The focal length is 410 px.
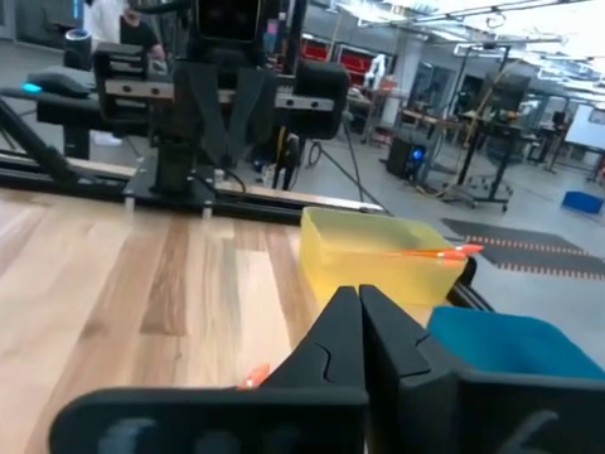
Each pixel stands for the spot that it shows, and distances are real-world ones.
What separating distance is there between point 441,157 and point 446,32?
1503 mm

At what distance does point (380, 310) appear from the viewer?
0.282 feet

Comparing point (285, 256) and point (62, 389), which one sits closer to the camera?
point (62, 389)

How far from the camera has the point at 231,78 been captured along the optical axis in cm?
30.9

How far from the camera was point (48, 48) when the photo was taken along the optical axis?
4698 mm

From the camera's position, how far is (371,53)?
16.682 feet

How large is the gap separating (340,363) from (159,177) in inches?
22.52

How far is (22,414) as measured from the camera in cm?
25.0

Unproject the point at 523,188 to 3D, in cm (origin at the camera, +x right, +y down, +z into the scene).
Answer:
(324.6, -56.3, 593.4)

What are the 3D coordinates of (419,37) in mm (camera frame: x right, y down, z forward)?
(1438, -2338, 5011)

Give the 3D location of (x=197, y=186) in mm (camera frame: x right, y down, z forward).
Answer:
(-161, -63, 629)

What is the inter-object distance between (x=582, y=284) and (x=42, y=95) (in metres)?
3.563

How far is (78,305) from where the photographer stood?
35.7 centimetres

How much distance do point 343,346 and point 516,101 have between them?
472.8 cm

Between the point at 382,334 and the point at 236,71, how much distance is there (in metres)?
0.277

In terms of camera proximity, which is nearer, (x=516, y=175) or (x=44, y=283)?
(x=44, y=283)

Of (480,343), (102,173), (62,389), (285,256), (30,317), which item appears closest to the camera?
(62,389)

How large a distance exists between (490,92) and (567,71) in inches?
67.91

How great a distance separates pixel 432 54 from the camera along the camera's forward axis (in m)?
5.069

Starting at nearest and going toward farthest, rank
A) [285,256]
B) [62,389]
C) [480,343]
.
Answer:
[62,389] < [480,343] < [285,256]

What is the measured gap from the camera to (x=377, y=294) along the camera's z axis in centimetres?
9.7

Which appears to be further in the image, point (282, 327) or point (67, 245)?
point (67, 245)

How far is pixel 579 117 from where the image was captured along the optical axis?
5.284 metres
